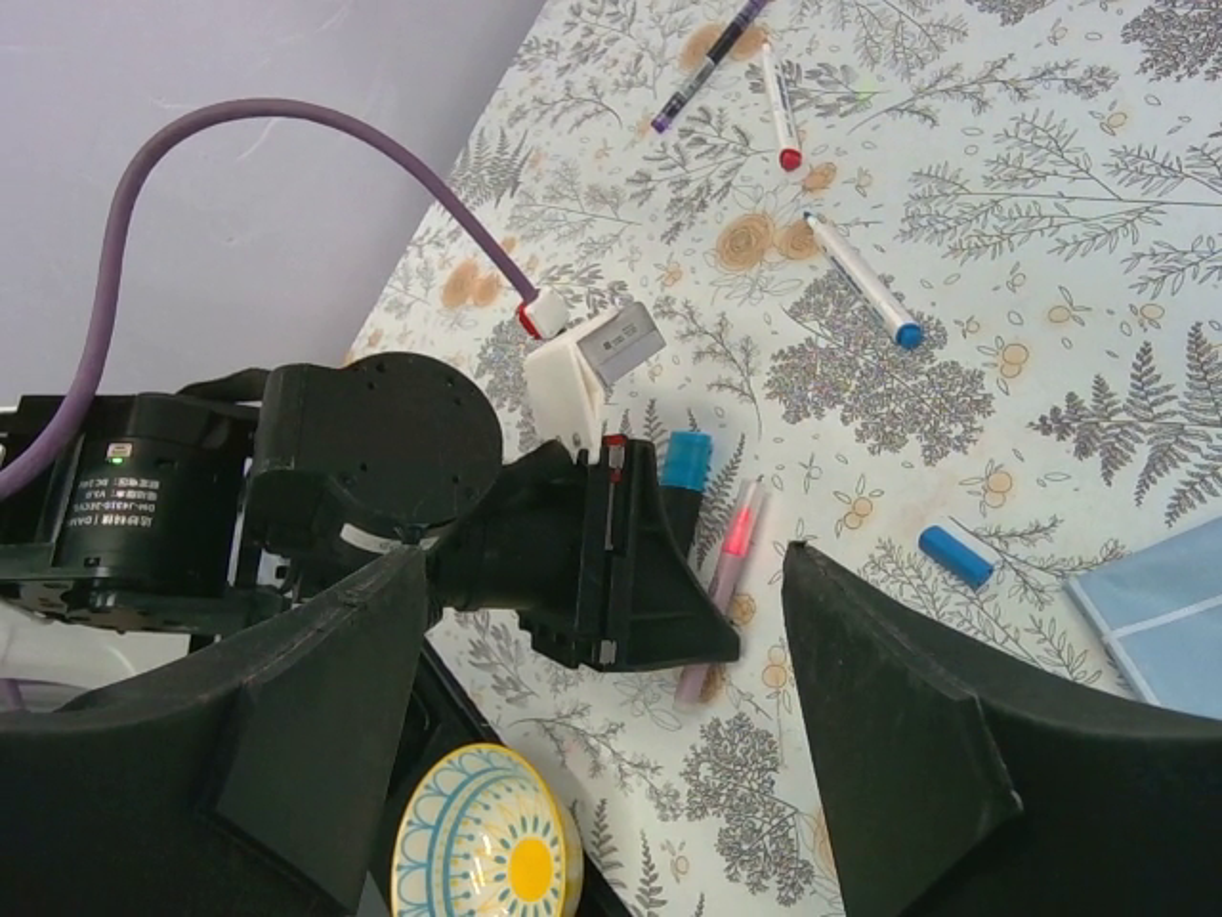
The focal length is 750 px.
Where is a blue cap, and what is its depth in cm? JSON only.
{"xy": [690, 449], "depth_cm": 41.3}
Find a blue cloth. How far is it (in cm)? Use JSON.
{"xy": [1152, 602], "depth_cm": 27.1}
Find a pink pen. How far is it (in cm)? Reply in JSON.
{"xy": [736, 545], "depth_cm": 38.5}
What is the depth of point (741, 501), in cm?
39.6
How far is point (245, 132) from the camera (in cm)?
63.2
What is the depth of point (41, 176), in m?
0.565
